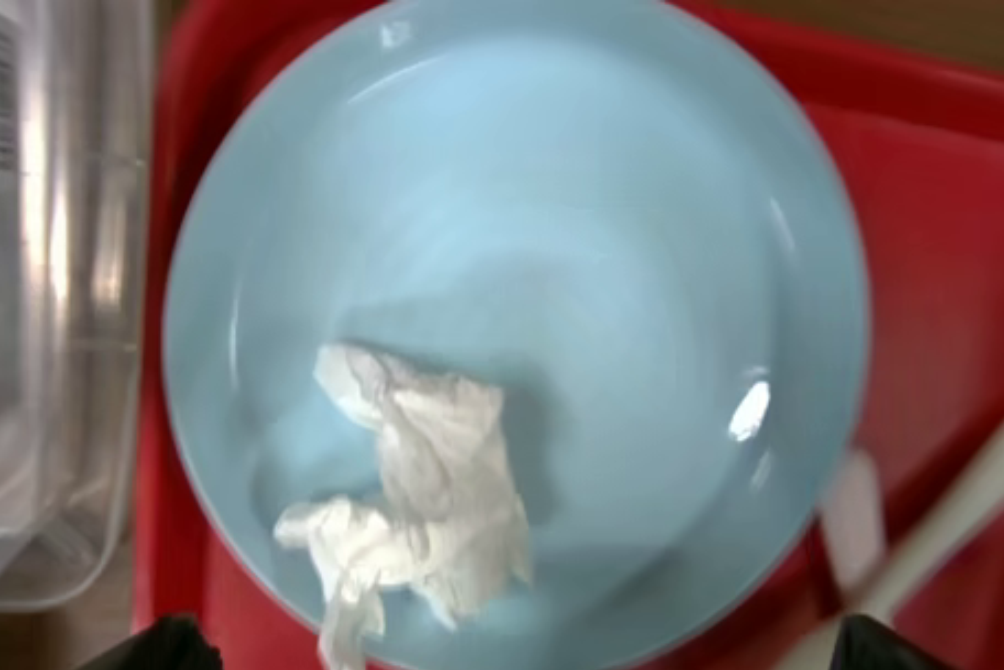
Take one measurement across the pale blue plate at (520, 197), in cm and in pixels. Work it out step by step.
Actual span ≈ 18.1 cm
Edge pixels: (166, 342), (864, 342)
Span in the image = 864 - 166 = 698 px
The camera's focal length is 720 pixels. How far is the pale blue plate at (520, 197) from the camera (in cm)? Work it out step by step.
Depth = focal length · actual span / span in the image = 720 · 18.1 / 698 = 18.7 cm
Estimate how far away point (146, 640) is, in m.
0.08
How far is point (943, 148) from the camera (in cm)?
21.2
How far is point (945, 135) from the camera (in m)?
0.21
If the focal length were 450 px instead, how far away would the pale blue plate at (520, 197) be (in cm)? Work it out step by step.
Depth = focal length · actual span / span in the image = 450 · 18.1 / 698 = 11.7 cm
